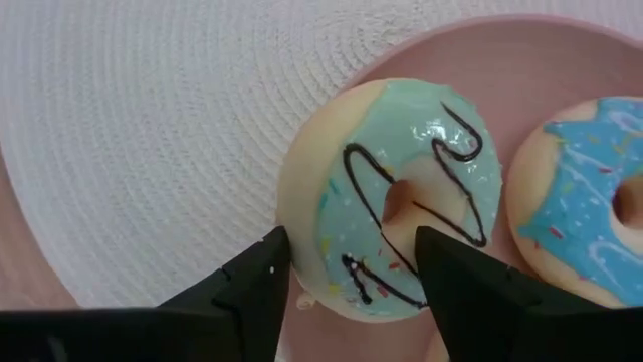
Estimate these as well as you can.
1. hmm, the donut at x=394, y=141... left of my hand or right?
right
